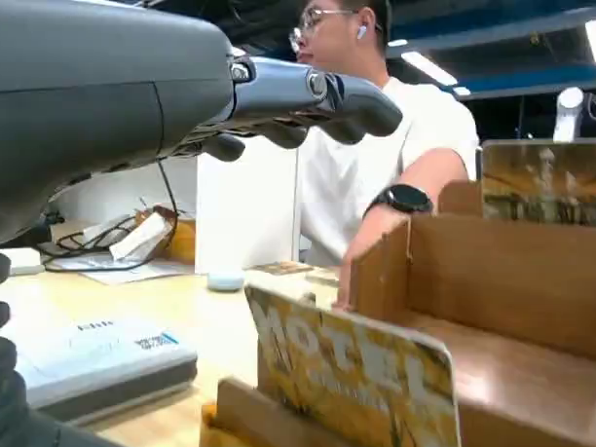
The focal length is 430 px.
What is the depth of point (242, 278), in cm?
51.0
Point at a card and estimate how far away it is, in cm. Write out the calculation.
Pixel: (550, 182)
Opposite edges: (557, 142), (557, 223)
Size in the image = 223 - 142 = 81 px
Physical size ≈ 3.3 cm
Depth = focal length × physical size / size in the image = 430 × 3.3 / 81 = 17.5 cm
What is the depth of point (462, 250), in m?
0.19
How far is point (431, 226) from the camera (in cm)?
20.1
